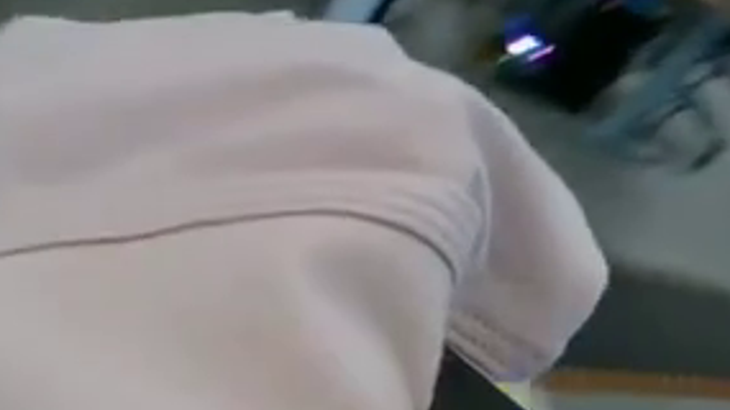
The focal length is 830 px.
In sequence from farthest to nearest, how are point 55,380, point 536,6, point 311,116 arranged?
point 536,6
point 311,116
point 55,380

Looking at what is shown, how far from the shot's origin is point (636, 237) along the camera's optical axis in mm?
2900

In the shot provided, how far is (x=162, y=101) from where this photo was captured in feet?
0.320

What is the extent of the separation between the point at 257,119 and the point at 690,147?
3.920 m

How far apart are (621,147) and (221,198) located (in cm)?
347.8

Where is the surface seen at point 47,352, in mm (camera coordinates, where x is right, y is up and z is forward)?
(-29, -13, 73)

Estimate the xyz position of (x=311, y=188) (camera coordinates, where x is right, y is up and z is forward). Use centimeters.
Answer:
(-0.6, 0.2, 9.1)

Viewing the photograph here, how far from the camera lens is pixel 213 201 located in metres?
0.088

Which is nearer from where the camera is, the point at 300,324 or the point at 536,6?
the point at 300,324

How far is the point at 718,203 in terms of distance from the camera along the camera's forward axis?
11.545ft

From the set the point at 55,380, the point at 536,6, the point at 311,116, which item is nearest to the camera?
the point at 55,380

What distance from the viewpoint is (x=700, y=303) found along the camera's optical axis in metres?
2.800

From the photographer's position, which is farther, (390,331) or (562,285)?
(562,285)

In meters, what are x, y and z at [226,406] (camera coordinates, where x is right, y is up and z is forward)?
(-0.012, -0.018, 0.073)

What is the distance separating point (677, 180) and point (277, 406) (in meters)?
3.624

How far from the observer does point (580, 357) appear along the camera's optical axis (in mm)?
2214

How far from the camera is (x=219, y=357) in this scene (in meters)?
0.076

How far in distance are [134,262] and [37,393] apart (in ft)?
0.054

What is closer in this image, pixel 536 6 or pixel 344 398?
pixel 344 398

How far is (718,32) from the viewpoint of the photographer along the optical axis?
302.3 centimetres

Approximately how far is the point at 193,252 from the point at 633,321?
2560 mm

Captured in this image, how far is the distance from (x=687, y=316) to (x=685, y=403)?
44.0 centimetres

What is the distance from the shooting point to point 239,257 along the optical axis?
3.26 inches
